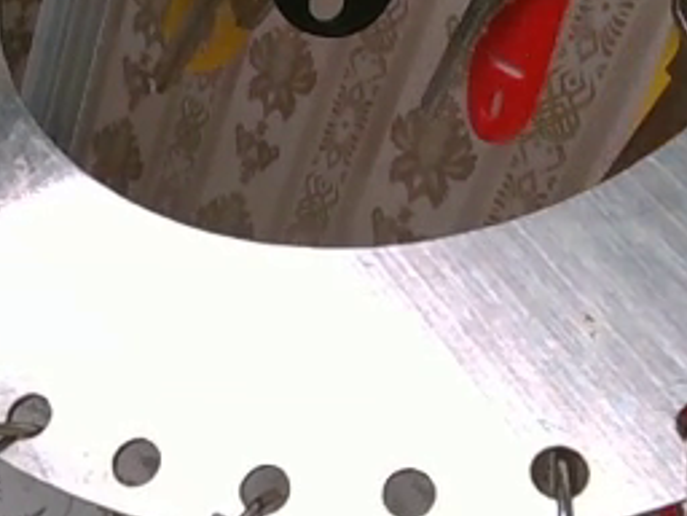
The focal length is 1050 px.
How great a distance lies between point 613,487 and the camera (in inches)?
3.21

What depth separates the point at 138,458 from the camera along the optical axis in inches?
3.40

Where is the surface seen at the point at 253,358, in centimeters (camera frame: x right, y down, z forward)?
(-0.8, 0.9, 8.9)

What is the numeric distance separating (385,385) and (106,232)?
0.100 ft

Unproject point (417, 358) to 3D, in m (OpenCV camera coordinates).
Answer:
(0.006, 0.008, 0.087)

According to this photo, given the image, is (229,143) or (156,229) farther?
(229,143)

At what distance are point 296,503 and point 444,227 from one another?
61.5cm

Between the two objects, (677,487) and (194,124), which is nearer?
(677,487)

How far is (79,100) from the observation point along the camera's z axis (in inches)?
35.38

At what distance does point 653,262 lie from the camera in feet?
0.290

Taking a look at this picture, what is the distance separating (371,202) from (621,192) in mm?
638

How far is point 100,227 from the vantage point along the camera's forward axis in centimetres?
9.7

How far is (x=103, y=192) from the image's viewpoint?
0.325 ft

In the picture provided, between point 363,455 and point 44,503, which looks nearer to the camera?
point 363,455

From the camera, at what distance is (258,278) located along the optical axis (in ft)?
0.303

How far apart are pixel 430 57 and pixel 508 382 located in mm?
624

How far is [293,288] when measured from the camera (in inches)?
3.60

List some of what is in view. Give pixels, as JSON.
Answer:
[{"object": "keyring", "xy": [267, 503]}]
